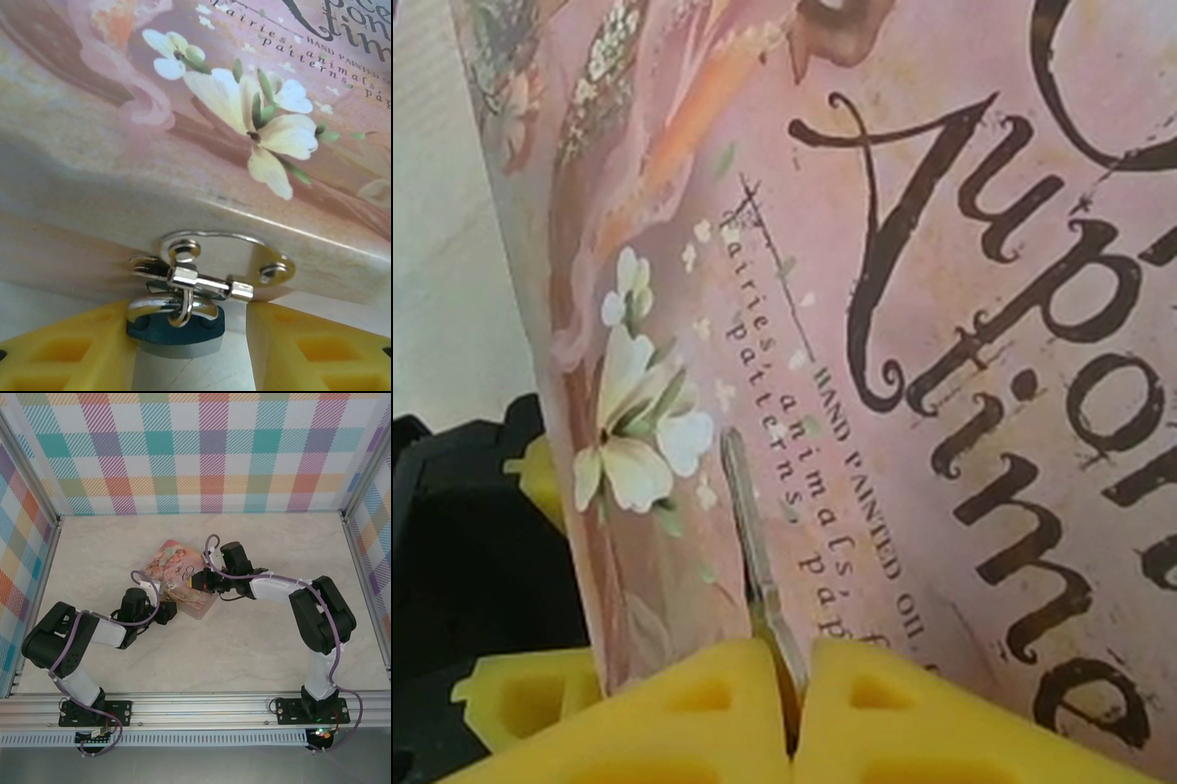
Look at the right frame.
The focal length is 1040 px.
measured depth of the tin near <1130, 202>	8.1 cm
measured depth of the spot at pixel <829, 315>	10.5 cm
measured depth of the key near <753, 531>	11.4 cm
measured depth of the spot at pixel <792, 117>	11.1 cm
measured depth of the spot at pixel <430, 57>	47.1 cm
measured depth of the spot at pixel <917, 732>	7.6 cm
